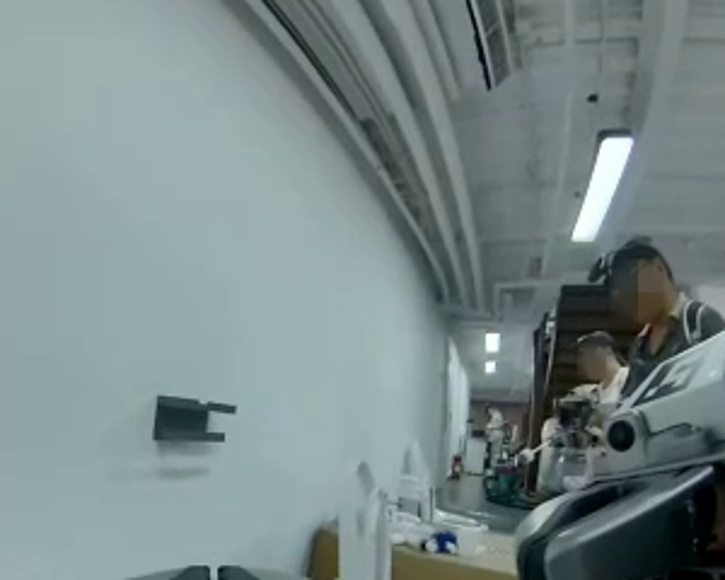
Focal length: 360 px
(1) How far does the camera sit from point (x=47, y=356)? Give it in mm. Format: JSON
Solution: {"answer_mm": 428}
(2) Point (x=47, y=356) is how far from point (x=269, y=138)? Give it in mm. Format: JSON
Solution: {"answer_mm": 1045}
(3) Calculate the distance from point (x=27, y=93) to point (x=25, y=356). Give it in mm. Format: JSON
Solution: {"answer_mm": 484}
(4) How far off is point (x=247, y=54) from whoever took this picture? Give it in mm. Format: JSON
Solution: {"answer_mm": 1228}
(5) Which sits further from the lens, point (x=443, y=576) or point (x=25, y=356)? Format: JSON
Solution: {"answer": "point (x=443, y=576)"}
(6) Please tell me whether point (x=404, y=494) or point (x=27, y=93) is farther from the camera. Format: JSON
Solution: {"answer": "point (x=404, y=494)"}
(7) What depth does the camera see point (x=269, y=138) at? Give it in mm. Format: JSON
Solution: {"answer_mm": 1252}
